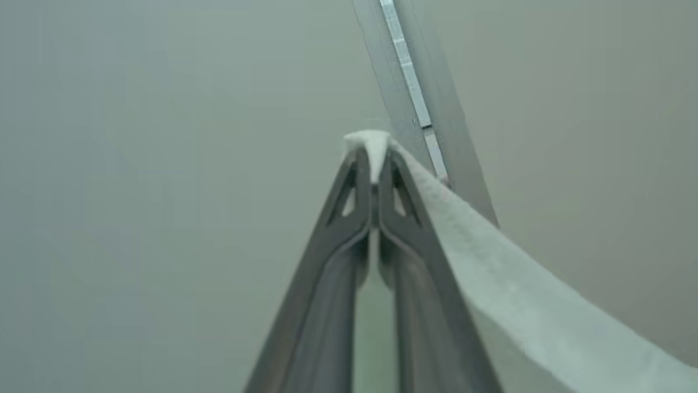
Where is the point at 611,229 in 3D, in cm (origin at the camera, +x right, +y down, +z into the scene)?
(30.8, 3.9, 48.3)

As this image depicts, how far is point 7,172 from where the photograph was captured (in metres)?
0.425

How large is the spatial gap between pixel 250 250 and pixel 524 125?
1.104 feet

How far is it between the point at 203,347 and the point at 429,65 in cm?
39.4

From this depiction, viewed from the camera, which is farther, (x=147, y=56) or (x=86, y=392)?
(x=86, y=392)

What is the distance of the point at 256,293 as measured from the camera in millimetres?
471

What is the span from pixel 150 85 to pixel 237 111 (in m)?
0.090

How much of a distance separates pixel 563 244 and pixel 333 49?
34.4 centimetres

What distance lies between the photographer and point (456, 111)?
0.462m

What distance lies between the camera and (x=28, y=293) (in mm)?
445

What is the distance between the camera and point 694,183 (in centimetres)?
48.3

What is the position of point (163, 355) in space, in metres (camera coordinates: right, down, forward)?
(-0.197, 0.168, 0.472)

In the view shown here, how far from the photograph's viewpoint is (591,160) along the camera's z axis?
1.558 feet

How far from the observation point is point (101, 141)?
42.6 cm

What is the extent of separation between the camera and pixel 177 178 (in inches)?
17.42
